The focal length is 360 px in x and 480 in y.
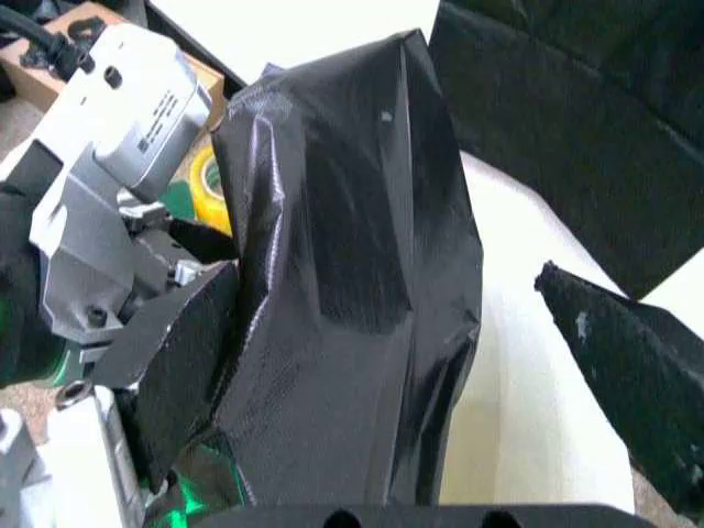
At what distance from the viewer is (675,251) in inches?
12.56

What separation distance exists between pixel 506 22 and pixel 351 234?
283 mm

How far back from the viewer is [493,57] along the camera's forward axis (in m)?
0.343

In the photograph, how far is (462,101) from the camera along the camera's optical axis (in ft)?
1.243

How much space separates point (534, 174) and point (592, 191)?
0.178ft

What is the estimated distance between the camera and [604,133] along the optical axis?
0.318 meters

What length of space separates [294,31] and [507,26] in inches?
11.16

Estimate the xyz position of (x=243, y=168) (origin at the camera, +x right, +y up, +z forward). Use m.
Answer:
(-0.035, 0.024, 0.120)

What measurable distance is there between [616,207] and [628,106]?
7.4 cm

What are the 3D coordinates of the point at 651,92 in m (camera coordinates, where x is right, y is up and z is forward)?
(0.245, 0.104, 0.286)

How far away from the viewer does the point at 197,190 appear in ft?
1.684

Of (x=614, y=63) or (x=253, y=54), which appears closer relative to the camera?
(x=614, y=63)

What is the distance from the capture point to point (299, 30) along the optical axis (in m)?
0.481

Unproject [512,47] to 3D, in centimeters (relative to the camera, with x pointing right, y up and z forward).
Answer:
(15.2, 15.0, 33.0)

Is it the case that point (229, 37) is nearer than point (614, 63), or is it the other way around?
point (614, 63)

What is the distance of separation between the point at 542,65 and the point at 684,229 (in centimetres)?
16.3

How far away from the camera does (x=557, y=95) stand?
12.87 inches

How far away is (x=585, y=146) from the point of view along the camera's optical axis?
33.2 cm

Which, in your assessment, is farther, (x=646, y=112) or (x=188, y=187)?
(x=188, y=187)

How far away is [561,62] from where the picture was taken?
0.312 meters

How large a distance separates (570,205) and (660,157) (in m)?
0.078
